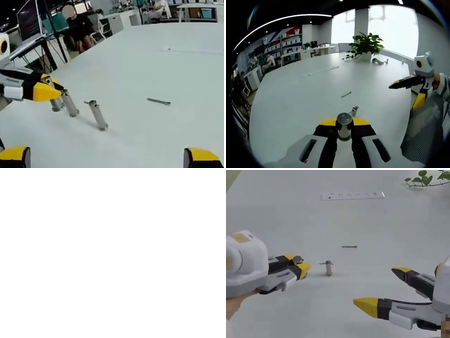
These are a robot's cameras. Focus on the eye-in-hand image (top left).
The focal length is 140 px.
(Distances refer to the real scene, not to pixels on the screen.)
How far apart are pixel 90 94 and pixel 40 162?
0.217 metres

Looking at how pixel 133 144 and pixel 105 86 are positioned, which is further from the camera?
pixel 105 86

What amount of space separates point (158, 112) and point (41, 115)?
29.8 centimetres

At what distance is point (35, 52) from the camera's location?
1774 mm

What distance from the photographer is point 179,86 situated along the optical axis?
0.309 metres

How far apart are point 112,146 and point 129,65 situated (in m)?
0.314

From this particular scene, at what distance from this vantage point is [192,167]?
0.330 feet

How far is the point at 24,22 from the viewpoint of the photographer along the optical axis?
73.1 cm

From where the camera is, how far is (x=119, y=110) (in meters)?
0.297

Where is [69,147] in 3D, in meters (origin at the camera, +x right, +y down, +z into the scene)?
(-0.076, 0.118, 0.238)

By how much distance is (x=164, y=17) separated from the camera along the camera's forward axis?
12.791ft

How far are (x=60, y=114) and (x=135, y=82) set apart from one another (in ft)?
0.691

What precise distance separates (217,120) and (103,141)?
20.7 cm

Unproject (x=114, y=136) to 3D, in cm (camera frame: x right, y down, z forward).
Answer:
(0.6, 9.1, 24.1)

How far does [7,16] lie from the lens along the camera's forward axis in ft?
12.304

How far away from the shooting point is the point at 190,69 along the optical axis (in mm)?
355

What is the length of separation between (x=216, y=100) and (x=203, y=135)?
0.095 m

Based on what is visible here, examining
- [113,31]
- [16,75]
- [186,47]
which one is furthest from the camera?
[113,31]

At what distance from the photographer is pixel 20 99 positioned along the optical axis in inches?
7.91

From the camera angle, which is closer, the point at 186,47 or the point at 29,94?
the point at 29,94

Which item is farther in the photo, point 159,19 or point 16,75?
point 159,19

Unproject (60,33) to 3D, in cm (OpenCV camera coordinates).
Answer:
(-69.0, -69.8, 181.1)

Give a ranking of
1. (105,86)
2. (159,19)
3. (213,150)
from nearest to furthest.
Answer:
(213,150)
(105,86)
(159,19)
